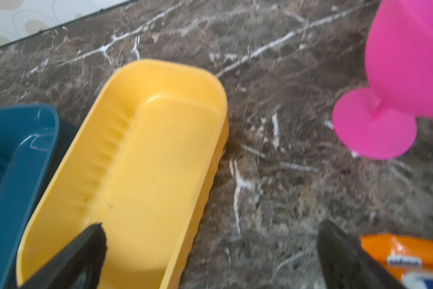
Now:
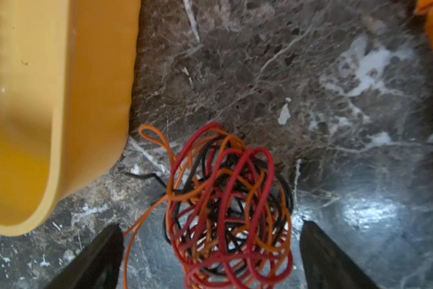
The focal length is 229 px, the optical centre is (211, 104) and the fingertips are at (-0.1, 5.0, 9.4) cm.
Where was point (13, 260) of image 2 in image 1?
out of view
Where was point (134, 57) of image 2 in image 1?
[196, 231]
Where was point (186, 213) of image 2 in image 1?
out of view
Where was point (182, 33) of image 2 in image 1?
[229, 224]
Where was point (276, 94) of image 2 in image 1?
[286, 288]
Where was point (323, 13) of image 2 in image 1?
[316, 242]
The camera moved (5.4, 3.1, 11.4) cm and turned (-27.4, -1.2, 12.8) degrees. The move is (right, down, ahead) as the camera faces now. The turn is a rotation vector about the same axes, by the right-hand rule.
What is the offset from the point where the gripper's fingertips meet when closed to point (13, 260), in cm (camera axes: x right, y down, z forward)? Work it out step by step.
Match in image 1: out of view, so can't triangulate
Estimated depth ≈ 22.6 cm
Right of the camera ≈ -19.7 cm
Down from the camera ≈ 14.5 cm
From the fingertips = (right, down, depth) - fingertips = (-19.7, 14.5, 22.6) - (-0.1, 5.0, 9.4) = (-19.6, 9.5, 13.2) cm
Between the fingers? no
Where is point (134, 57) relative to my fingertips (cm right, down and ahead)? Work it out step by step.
Match in image 1: (196, 231)
Lens distortion: small
Corrected for the turn = (196, 231) rotated by (27.4, 1.2, -12.8) degrees = (216, 111)
Shift in x = 216 - 134 = 82 px
Pixels from centre = 216 - 211 = 5 px
Depth = (focal length * move right - pixels from centre * move ahead) / shift = (229 * 5.4 - 5 * 11.4) / 82 = (1236.6 - 57) / 82 = 1179.6 / 82 = 14.4 cm
Right of the camera ≈ -4.9 cm
Down from the camera ≈ -2.8 cm
From the fingertips = (right, down, depth) - fingertips = (-4.9, -2.8, 14.4) - (-0.1, 5.0, 9.4) = (-4.8, -7.8, 5.0) cm
Between the fingers? no
